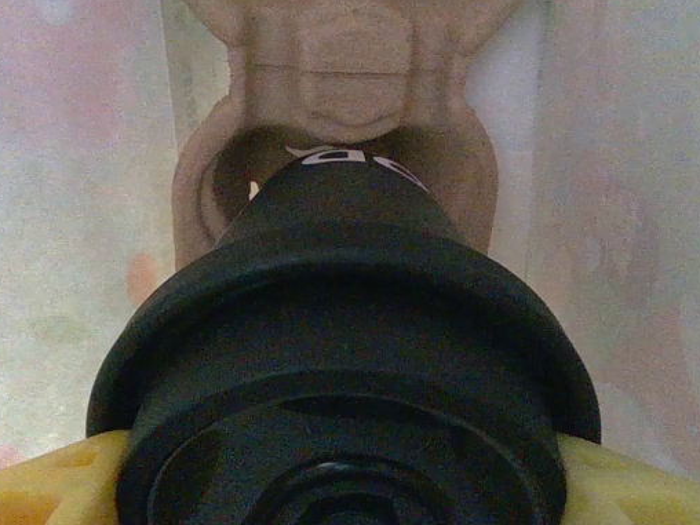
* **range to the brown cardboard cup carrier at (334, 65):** 16 cm
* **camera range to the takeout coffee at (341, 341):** 7 cm
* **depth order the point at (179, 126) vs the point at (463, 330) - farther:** the point at (179, 126)
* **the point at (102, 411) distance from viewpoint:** 8 cm
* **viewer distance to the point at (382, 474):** 7 cm
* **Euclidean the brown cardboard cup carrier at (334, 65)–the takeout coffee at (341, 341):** 12 cm
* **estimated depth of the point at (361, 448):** 7 cm
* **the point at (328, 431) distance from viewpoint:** 7 cm
